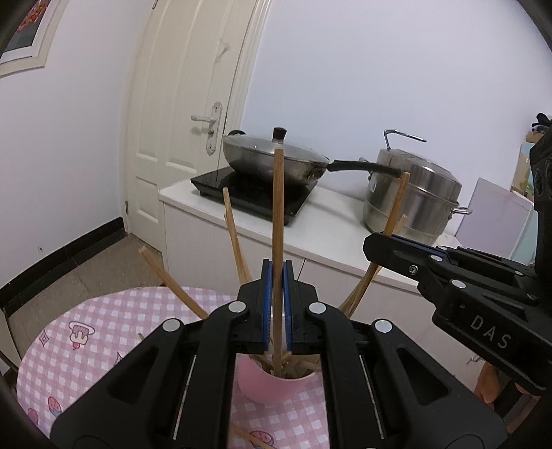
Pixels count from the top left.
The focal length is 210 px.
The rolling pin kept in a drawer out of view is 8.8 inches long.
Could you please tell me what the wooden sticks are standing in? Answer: In a pink cup
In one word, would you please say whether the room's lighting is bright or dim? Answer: Bright
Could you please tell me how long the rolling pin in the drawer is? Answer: 8.8 inches
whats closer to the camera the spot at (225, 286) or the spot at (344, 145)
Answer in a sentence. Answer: The spot at (225, 286) sits closer.
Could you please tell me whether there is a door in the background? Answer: Yes, there is a door in the background.
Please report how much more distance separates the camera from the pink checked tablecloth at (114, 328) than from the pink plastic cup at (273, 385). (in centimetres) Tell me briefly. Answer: Roughly 6.1 cm farther from the camera.
